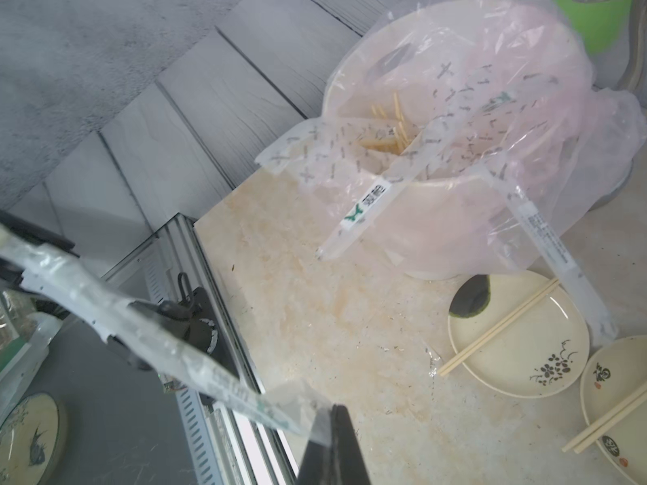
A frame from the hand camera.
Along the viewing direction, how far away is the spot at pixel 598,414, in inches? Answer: 10.7 inches from the camera.
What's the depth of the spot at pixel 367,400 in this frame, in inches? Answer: Roughly 14.3 inches.
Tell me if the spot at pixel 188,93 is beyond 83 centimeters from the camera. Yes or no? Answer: no
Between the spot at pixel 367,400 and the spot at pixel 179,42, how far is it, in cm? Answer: approx 58.0 centimeters
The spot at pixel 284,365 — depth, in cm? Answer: Roughly 42.5 centimeters.
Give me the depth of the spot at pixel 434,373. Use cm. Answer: Close to 34.8 centimeters.
